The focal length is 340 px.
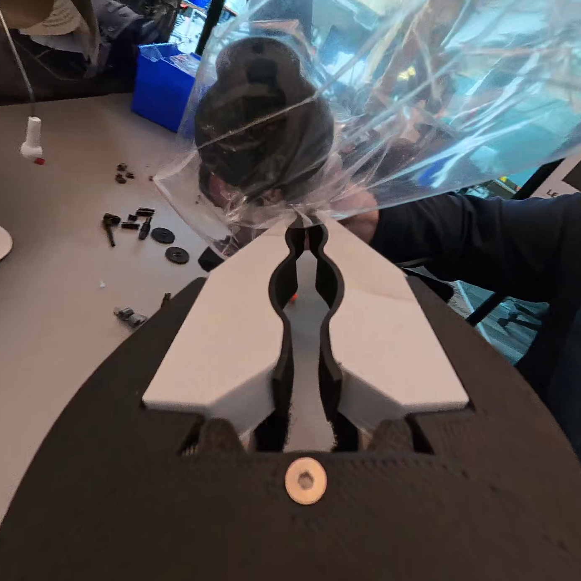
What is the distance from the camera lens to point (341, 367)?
0.237 ft

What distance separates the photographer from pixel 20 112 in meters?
0.394

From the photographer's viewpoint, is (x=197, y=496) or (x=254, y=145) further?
(x=254, y=145)

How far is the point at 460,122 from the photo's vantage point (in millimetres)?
89

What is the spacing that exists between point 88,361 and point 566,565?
25.5cm

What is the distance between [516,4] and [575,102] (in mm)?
29

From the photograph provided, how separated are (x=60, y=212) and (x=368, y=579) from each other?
366 millimetres

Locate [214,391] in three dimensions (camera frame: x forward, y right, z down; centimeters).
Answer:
(6.9, -1.4, 1.9)

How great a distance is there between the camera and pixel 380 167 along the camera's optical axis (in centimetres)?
10.3

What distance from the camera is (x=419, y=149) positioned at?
96mm

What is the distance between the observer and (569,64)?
0.073 metres

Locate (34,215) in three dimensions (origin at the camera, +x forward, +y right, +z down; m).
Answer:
(0.299, -0.222, -0.068)

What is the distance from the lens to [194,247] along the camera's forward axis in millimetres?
376

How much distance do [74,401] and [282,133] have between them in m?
0.090

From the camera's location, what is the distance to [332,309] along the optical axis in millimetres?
99

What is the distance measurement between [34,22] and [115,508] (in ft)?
0.956

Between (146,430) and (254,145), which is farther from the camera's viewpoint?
(254,145)

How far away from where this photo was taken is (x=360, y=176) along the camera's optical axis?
107 mm

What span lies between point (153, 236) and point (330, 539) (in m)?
0.350

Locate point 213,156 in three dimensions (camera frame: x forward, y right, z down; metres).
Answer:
(0.115, -0.027, -0.048)
